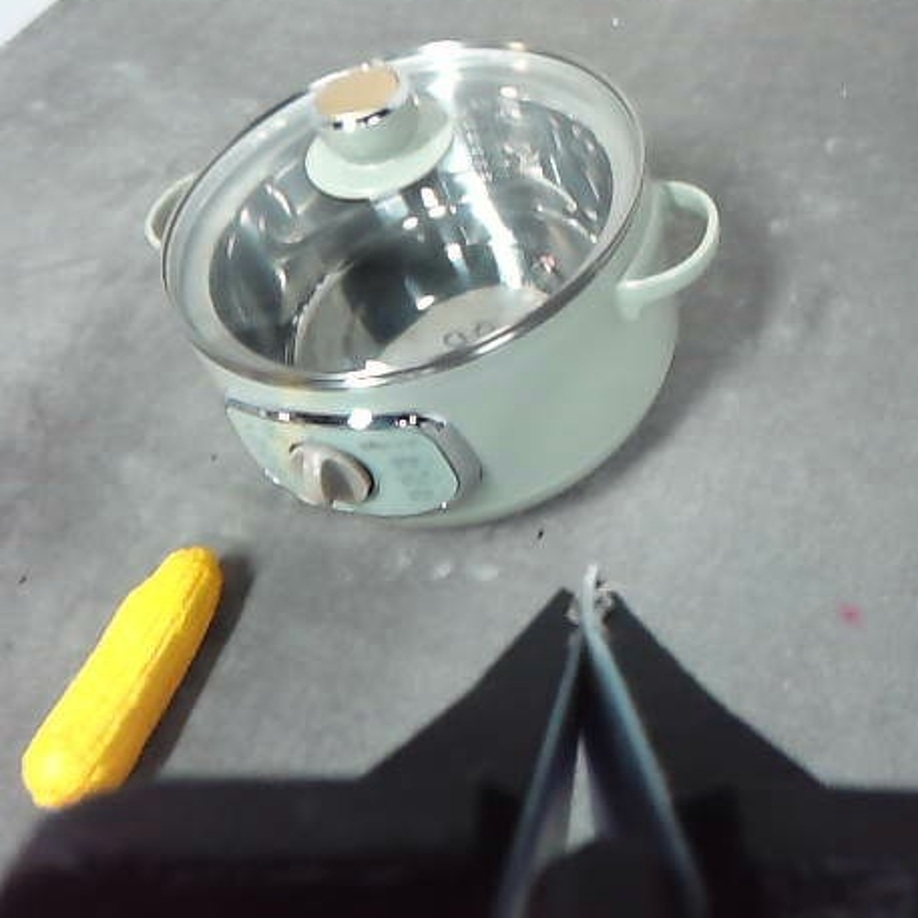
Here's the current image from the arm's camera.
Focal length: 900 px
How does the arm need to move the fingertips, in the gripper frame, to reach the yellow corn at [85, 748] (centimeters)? 22.8 centimetres left, then 20.7 centimetres down, then 21.4 centimetres forward
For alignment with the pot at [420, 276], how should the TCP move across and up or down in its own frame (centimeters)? 10.5 centimetres left, then 3.8 centimetres down
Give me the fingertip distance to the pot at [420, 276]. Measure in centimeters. 44.6 centimetres
